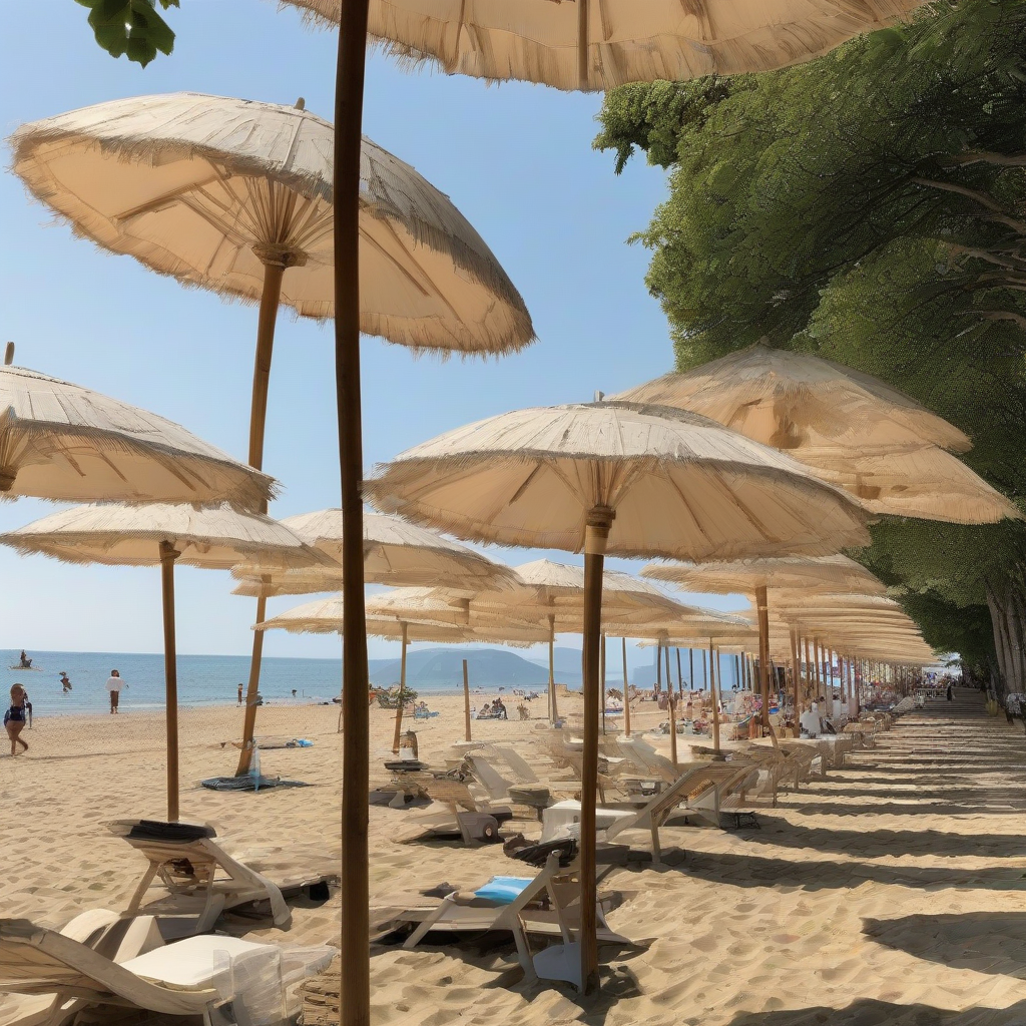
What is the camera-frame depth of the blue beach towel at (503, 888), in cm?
512.5
